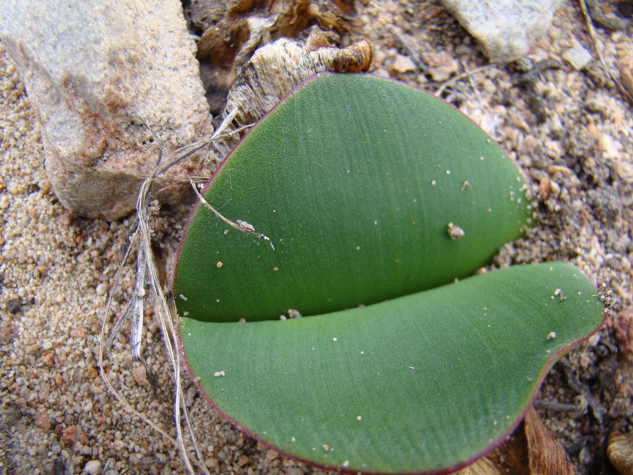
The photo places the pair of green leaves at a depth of 73 mm.
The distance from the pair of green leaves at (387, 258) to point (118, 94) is 42 mm.
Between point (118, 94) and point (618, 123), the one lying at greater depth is point (618, 123).
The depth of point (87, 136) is 69 mm.
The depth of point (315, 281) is 72 mm.
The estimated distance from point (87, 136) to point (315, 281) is 36 mm.
